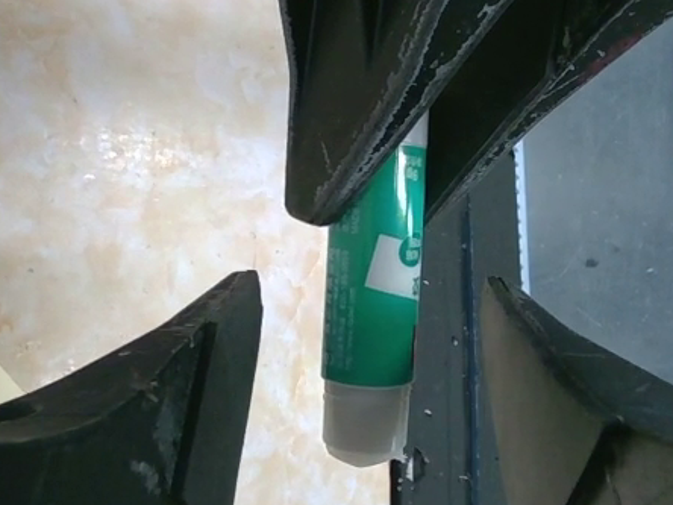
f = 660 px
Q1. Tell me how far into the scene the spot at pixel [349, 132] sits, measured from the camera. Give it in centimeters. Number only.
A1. 11.4

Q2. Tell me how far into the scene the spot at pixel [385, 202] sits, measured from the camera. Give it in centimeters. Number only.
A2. 12.7

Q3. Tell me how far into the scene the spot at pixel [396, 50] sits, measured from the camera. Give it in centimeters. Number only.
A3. 9.9

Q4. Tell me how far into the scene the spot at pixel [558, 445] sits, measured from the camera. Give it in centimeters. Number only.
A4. 8.8

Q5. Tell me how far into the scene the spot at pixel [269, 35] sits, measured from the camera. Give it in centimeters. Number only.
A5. 35.3

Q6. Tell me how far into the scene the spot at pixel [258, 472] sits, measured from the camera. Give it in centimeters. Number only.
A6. 32.4

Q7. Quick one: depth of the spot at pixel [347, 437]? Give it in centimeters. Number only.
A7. 13.3

